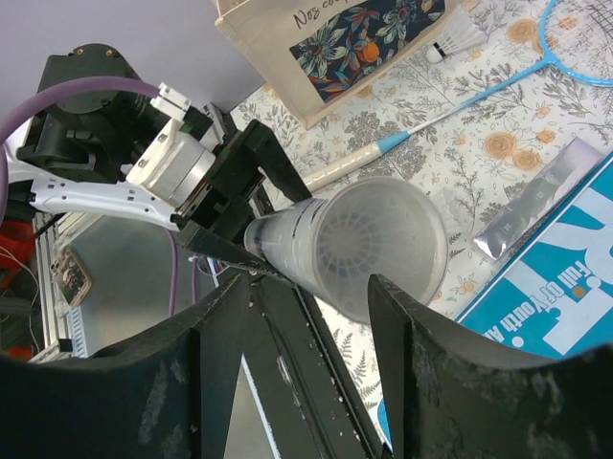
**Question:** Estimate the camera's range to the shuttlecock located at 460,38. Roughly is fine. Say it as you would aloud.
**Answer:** Fifty-four centimetres.

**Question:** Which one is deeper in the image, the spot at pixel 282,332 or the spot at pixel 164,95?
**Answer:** The spot at pixel 282,332.

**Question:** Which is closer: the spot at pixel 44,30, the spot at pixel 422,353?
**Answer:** The spot at pixel 422,353.

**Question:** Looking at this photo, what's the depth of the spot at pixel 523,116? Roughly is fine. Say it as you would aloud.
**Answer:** Fifty-one centimetres.

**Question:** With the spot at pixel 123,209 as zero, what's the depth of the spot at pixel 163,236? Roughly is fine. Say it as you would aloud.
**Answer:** Twenty-three centimetres.

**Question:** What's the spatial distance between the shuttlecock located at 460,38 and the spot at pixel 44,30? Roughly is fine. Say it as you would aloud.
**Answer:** Sixty-two centimetres.

